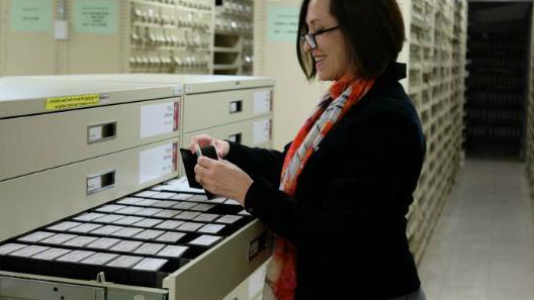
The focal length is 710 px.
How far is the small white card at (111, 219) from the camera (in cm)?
197.2
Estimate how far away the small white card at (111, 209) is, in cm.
211.5
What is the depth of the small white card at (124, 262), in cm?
155.8
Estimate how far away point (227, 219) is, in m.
1.97
